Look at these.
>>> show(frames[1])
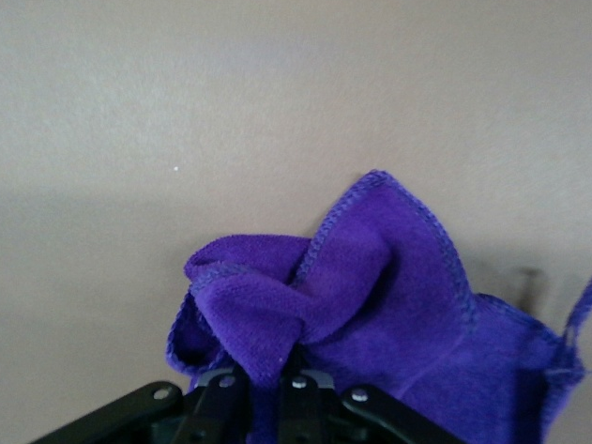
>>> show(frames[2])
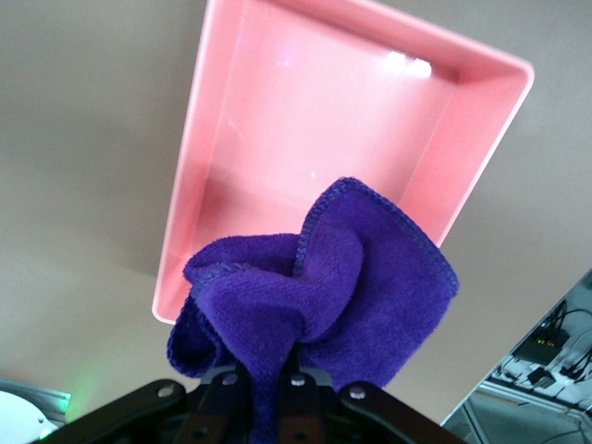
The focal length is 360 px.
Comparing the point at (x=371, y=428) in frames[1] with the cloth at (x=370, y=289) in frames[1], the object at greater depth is the cloth at (x=370, y=289) in frames[1].
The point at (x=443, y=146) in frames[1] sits 0.158 m from the camera.
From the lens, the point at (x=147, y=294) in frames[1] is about 0.170 m away.
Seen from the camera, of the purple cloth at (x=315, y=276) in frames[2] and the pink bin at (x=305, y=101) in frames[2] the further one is the pink bin.
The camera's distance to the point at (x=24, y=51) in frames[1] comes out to 0.164 m.
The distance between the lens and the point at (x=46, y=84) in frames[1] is 0.165 m.
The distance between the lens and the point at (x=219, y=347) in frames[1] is 0.149 m.
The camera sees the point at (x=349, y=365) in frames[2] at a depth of 0.144 m.
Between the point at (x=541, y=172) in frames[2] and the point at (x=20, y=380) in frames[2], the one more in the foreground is the point at (x=541, y=172) in frames[2].
